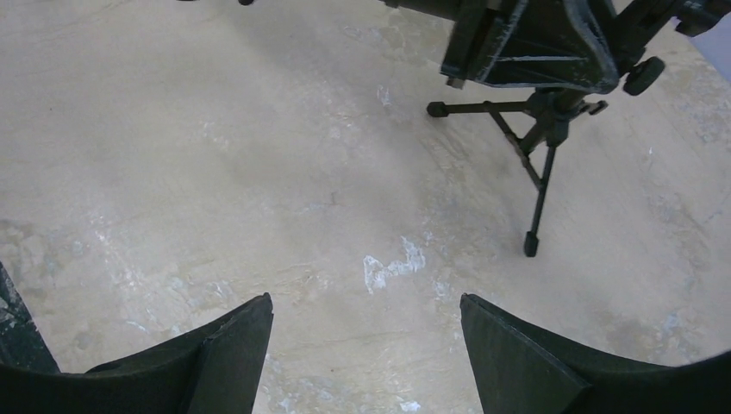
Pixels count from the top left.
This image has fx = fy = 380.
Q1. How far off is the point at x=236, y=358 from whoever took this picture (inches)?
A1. 4.1

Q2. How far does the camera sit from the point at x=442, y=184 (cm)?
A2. 35.8

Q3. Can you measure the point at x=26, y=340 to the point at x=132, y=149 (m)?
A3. 0.173

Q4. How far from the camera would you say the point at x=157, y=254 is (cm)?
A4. 31.7

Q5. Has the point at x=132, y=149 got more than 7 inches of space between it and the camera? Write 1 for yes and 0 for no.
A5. 1

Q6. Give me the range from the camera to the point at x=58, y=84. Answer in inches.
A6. 13.5

